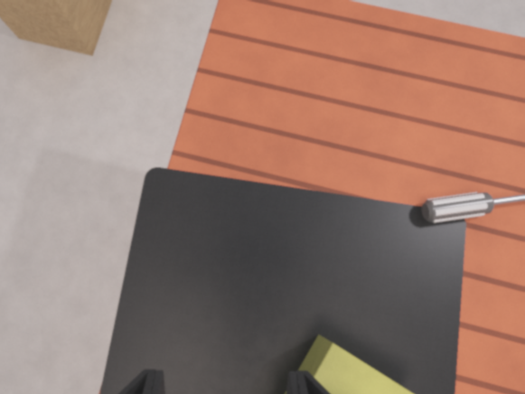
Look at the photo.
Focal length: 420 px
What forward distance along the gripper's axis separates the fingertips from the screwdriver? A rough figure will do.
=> 12 in
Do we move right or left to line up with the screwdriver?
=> Right
